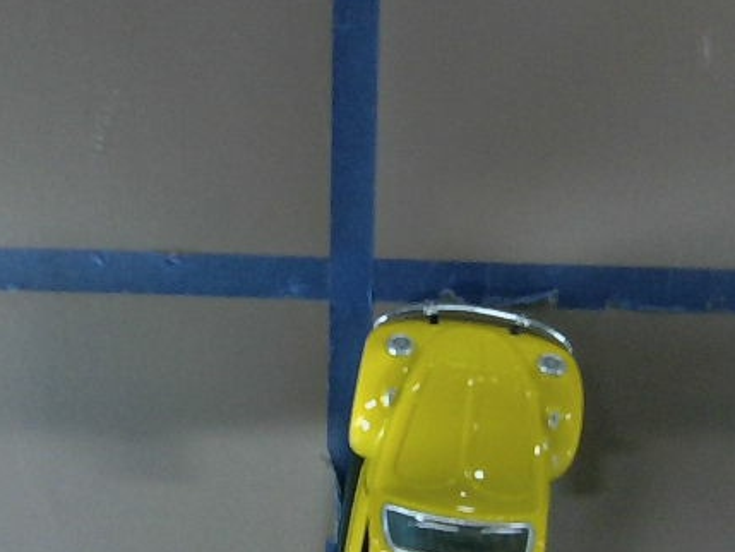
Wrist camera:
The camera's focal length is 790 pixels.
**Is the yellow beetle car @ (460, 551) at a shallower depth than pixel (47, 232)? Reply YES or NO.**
YES

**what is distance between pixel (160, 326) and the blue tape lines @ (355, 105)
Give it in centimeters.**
About 6.7cm apart.

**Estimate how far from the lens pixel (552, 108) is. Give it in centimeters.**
Around 17.5cm.

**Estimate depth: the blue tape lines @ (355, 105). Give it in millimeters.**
It's about 175mm away.

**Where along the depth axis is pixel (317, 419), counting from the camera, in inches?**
7.4in.

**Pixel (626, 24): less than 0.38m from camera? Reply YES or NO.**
YES

